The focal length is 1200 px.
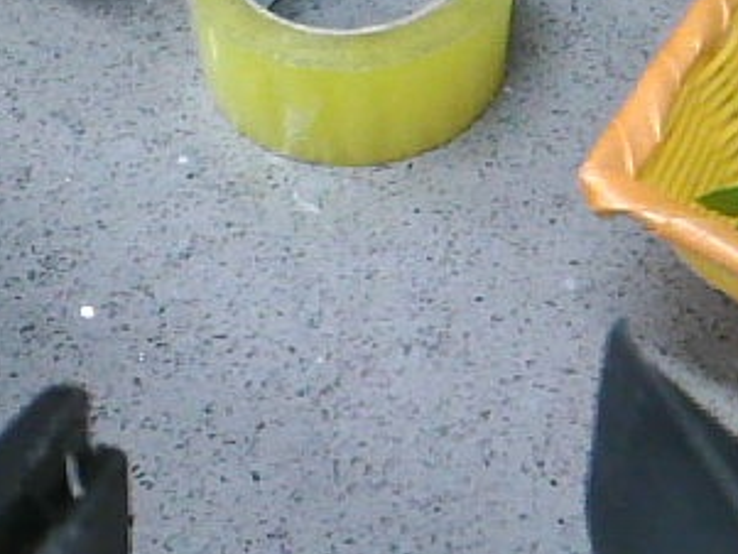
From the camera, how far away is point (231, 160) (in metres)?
0.402

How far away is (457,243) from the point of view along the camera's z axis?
0.382 m

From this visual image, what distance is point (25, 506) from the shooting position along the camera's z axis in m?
0.091

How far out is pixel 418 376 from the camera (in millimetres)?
357

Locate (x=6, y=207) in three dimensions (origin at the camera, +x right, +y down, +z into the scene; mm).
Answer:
(-119, -23, 392)

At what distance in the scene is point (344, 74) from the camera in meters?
0.362

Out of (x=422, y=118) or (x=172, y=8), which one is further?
(x=172, y=8)

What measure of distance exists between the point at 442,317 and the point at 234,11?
116 mm

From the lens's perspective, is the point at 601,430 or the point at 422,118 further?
the point at 422,118

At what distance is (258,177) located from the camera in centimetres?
39.8

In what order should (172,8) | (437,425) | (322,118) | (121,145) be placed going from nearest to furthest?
(437,425)
(322,118)
(121,145)
(172,8)

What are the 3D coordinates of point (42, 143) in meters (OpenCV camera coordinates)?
(-0.111, -0.045, 0.407)

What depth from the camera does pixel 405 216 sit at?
0.389 m

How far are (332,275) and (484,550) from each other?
95 mm

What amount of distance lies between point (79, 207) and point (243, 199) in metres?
0.054

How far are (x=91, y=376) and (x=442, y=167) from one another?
13.1cm

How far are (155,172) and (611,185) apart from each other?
0.167 meters

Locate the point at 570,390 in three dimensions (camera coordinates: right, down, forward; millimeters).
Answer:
(57, 32, 354)

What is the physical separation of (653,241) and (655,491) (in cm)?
29.2

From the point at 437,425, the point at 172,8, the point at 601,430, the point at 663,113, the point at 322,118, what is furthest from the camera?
the point at 172,8

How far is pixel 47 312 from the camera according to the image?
0.371 m

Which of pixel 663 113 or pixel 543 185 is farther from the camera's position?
pixel 543 185

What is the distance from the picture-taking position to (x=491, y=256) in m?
0.380
